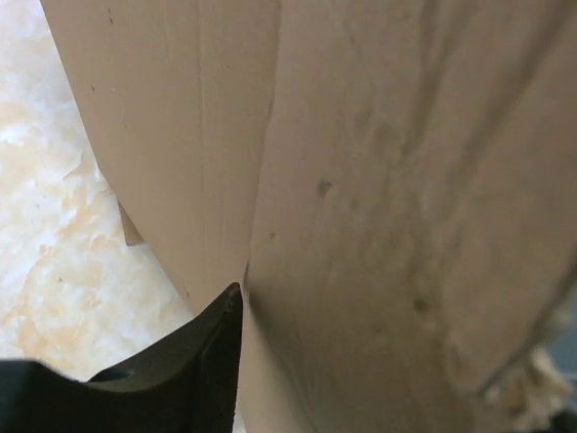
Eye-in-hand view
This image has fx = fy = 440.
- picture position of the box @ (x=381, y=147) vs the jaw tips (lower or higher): higher
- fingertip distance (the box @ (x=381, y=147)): 4 inches
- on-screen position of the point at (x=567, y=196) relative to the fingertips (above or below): above
